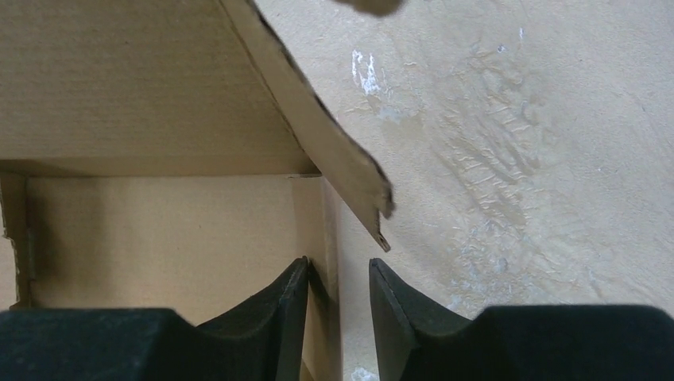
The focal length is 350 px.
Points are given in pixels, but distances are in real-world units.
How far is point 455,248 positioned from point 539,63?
107 millimetres

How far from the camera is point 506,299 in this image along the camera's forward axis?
0.600 feet

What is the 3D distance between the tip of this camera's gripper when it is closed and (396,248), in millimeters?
48

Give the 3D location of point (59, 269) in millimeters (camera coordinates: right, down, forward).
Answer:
(-159, 42, 191)

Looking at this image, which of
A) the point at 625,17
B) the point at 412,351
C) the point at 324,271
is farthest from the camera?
the point at 625,17

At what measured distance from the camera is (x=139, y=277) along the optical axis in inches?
7.40

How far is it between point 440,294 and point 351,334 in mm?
53

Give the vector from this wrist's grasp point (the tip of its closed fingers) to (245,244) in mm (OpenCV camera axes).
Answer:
(-51, 0, 36)

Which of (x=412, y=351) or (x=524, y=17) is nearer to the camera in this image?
(x=412, y=351)

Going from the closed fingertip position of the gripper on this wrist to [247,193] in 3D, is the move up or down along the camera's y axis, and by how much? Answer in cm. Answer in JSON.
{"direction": "up", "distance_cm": 2.7}

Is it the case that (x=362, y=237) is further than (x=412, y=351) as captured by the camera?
Yes

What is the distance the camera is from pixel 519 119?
0.594 ft

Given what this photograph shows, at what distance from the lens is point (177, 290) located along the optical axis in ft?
0.613

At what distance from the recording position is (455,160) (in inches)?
7.21

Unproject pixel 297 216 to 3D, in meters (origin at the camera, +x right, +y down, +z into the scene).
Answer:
(-0.023, 0.011, 0.177)

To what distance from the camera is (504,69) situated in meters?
0.181

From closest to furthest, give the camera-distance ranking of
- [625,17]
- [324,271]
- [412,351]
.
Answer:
[412,351] → [324,271] → [625,17]

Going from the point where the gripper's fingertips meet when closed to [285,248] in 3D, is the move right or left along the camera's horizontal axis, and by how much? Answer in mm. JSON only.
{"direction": "left", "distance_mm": 29}

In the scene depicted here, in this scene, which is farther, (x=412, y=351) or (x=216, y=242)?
(x=216, y=242)

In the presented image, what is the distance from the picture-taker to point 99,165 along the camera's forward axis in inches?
6.68

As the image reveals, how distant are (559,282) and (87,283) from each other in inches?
10.13

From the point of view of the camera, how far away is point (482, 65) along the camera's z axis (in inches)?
7.15

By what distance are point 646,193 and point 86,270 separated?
30.5 centimetres

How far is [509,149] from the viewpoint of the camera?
182mm

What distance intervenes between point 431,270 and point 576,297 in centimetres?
7.8

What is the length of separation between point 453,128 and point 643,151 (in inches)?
3.92

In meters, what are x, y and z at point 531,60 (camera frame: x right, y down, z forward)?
(0.099, -0.071, 0.180)
